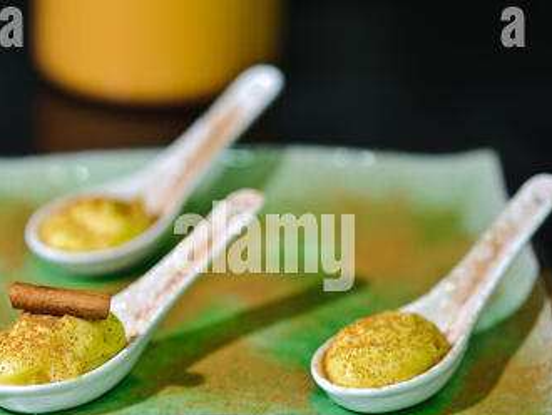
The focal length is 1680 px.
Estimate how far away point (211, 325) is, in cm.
58.2
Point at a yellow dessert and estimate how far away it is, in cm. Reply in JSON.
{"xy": [49, 348], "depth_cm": 51.9}
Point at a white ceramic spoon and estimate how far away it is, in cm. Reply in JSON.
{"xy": [136, 310], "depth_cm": 55.9}
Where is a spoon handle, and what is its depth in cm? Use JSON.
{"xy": [490, 256], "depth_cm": 58.4}
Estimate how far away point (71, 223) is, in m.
0.613
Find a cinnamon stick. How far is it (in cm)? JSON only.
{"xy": [59, 302], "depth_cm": 52.7}
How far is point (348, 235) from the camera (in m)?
0.649
